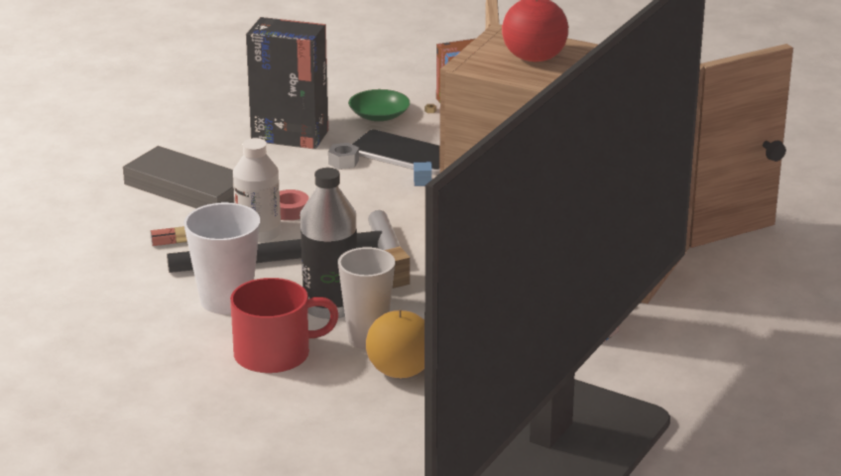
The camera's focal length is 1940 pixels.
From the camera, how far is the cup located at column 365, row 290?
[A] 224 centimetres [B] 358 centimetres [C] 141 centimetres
[A]
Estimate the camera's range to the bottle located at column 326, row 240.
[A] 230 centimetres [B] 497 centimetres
[A]
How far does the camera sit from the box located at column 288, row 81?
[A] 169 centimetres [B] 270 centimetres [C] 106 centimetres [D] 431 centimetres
[B]
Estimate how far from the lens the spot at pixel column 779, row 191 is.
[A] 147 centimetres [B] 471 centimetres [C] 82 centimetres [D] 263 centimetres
[D]
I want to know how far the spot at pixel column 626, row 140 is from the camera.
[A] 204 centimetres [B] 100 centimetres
[A]
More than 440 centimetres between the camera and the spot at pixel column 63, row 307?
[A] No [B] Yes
[A]
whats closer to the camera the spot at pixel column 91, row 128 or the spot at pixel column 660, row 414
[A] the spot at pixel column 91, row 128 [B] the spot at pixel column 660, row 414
[B]
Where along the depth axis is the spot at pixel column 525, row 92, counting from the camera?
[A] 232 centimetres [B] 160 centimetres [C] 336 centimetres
[A]
